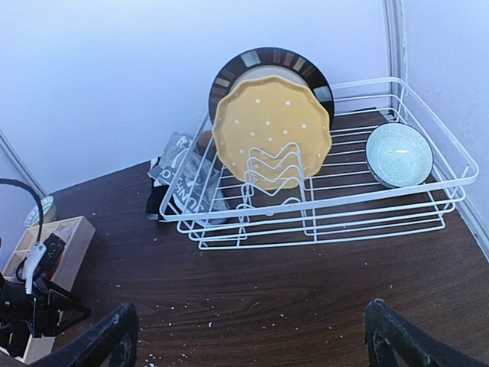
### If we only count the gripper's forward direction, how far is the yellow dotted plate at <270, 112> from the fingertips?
The remaining forward travel before the fingers are even with the yellow dotted plate at <270, 112> is 35.5 centimeters.

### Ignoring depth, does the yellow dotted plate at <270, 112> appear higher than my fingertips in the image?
Yes.

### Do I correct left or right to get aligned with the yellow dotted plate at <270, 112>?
To bring the tool in line with the yellow dotted plate at <270, 112>, nudge it right.

